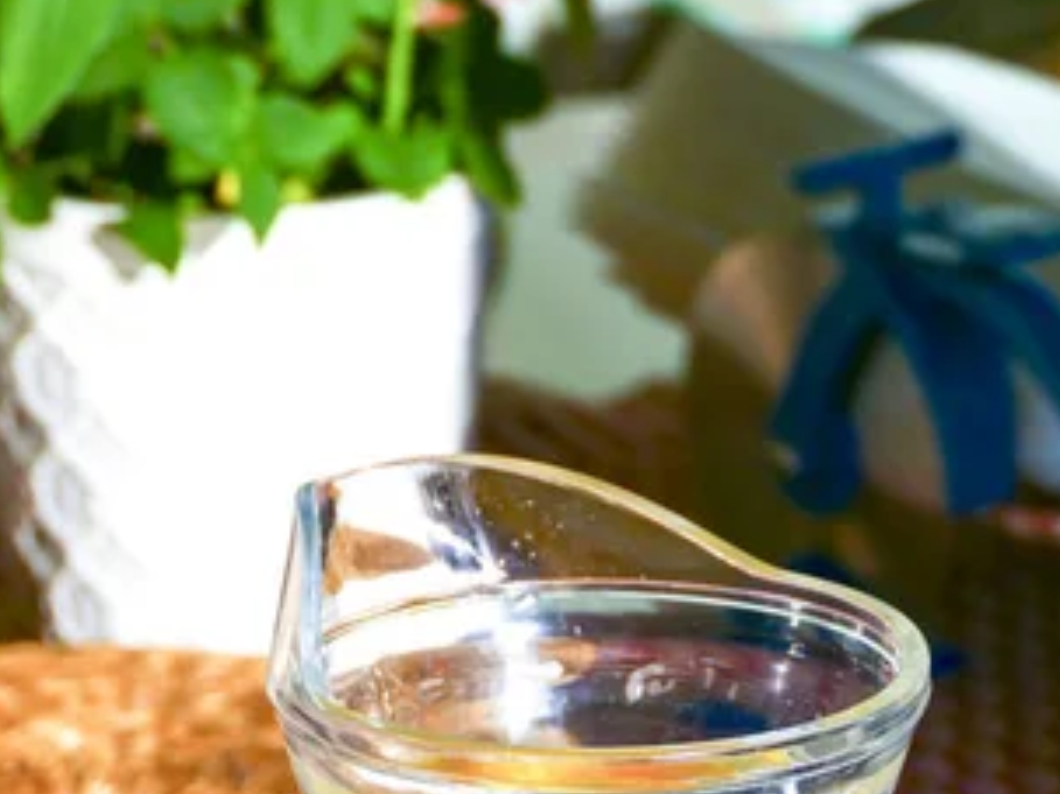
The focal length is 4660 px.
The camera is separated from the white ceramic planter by 114 cm.
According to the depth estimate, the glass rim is 67 cm from the camera.
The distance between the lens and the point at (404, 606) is 74 cm.
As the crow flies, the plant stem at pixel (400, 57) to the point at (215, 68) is 7 cm.
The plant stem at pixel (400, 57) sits 113 cm from the camera.
